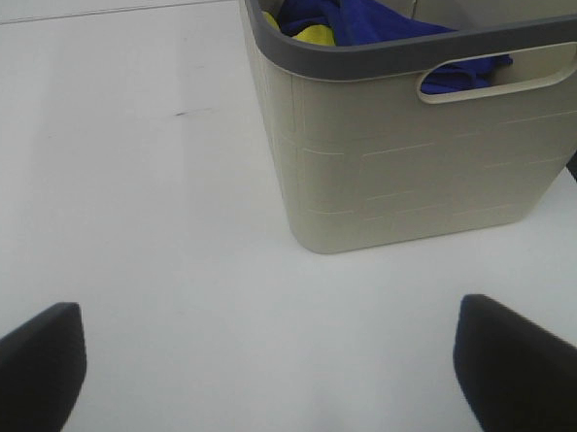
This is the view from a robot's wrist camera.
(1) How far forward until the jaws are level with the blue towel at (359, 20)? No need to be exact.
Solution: ~40cm
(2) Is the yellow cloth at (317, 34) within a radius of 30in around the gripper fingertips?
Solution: yes
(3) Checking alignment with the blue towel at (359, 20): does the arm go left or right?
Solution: right
